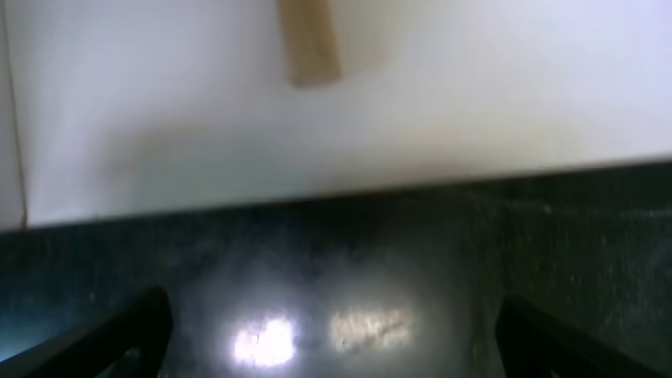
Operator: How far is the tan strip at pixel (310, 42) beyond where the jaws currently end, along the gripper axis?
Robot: 45 mm.
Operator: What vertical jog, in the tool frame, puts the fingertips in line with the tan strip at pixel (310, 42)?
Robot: Up 64 mm.
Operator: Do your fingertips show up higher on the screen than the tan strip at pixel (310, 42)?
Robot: No.
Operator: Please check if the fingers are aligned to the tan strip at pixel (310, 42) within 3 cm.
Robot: No.
